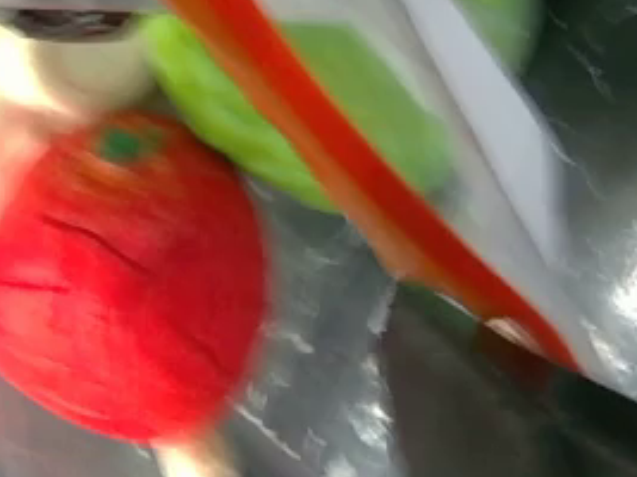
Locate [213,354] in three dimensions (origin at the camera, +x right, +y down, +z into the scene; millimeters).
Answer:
(-22, 23, 190)

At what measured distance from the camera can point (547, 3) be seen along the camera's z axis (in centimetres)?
22.3

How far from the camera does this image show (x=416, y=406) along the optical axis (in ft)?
0.446

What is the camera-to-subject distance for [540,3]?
22.4 cm

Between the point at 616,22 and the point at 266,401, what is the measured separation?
155 mm

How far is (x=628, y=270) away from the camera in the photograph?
0.235 m

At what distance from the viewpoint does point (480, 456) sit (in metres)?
0.110

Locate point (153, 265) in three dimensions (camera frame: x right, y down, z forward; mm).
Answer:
(-33, 5, 183)

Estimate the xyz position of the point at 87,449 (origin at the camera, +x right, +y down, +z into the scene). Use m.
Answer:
(-0.087, 0.080, 0.349)

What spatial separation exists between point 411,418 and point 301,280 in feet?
0.470

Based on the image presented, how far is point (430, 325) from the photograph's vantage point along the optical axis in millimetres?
128

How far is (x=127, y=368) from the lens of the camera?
0.183 metres

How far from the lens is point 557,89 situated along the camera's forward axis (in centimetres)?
22.9

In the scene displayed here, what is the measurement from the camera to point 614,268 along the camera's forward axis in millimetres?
236
